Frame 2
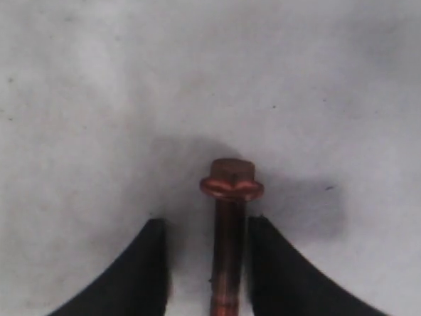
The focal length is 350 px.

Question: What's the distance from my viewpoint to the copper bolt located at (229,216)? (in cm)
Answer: That's 11.1 cm.

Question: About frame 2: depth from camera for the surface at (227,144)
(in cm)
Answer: The depth is 12.1 cm.

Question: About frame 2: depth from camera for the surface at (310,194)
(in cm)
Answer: Roughly 12.8 cm from the viewpoint.

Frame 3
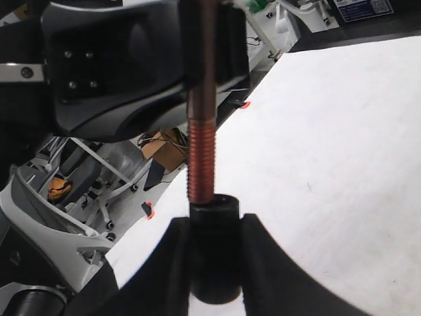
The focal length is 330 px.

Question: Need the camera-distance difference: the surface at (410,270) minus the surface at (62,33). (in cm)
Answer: 15.9 cm more distance.

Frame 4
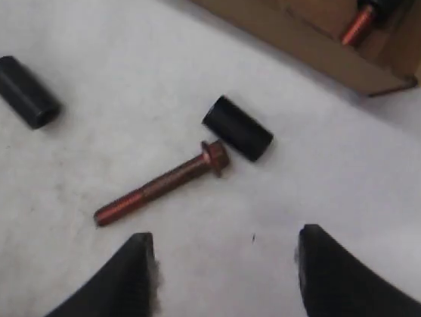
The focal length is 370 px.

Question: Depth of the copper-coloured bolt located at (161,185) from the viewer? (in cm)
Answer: I'd say 18.6 cm.

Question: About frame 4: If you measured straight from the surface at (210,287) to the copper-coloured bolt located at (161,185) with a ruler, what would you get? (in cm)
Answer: About 6.0 cm apart.

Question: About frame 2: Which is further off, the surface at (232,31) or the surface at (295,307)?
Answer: The surface at (232,31), by depth.

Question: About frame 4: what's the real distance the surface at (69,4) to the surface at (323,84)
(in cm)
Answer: About 13.4 cm, straight-line.

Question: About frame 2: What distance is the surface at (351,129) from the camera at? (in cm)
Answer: It's 12.5 cm away.

